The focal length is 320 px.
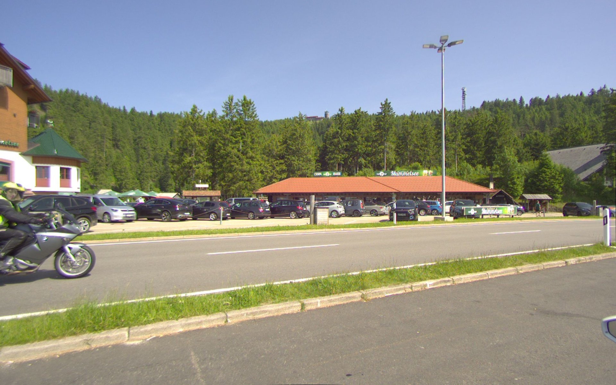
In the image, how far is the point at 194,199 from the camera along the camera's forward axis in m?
53.1

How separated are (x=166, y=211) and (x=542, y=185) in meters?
60.1

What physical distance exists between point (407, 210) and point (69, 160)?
3731 cm

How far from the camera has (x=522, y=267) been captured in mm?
6707

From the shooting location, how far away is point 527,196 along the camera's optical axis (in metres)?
52.4

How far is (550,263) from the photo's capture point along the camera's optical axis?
7.24m

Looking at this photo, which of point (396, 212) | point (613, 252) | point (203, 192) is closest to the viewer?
point (613, 252)

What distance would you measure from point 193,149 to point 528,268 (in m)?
63.7

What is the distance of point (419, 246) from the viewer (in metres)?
9.46

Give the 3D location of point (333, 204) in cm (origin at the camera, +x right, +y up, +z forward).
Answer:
(201, -84, 2718)

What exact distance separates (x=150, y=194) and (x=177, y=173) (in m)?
19.3

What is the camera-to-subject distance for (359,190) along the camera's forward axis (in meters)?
54.0

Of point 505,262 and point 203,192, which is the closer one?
point 505,262

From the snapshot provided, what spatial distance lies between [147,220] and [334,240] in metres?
15.2

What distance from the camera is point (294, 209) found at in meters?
25.8

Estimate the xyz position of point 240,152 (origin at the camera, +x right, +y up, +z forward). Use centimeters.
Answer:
(-1289, 743, 5841)

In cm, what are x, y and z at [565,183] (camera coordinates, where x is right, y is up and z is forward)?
(4547, 197, 5631)

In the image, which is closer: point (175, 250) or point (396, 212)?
point (175, 250)

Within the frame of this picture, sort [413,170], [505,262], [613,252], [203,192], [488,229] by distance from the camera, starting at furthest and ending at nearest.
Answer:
[413,170] → [203,192] → [488,229] → [613,252] → [505,262]

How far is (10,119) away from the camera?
1249 inches

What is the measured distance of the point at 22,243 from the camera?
531 cm

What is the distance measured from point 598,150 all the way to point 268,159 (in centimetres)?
6949

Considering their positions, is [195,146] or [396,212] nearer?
[396,212]
